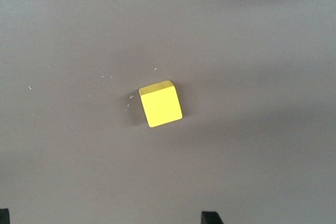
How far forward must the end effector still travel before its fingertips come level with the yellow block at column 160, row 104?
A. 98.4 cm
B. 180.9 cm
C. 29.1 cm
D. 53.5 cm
C

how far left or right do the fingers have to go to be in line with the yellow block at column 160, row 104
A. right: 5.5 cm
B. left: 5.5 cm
A

